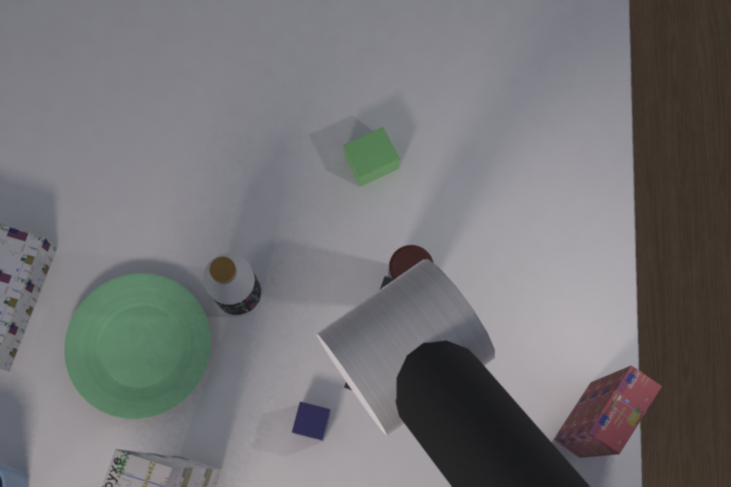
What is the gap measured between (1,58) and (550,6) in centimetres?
77.5

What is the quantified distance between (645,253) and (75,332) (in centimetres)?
141.7

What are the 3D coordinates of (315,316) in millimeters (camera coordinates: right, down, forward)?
(-65, 95, 1211)

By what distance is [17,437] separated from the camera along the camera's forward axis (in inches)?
46.16

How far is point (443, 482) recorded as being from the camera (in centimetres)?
116.0

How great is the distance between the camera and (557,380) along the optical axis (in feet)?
3.91

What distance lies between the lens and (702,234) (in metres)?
2.18

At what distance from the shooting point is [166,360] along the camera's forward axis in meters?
1.19

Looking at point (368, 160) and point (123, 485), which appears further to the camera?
point (368, 160)

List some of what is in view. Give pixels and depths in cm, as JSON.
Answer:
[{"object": "bottle", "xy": [232, 284], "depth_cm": 108.9}, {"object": "plate", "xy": [137, 345], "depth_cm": 119.7}]

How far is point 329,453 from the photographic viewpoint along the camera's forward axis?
1169 millimetres

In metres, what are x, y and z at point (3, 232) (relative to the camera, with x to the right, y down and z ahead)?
(-0.456, -0.014, 1.175)

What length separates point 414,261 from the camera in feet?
3.58

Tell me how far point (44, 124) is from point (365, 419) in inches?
23.34

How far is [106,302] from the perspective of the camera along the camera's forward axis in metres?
1.20

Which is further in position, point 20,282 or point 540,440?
point 20,282

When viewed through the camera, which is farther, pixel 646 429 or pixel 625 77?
pixel 646 429

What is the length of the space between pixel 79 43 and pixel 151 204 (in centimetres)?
26.1
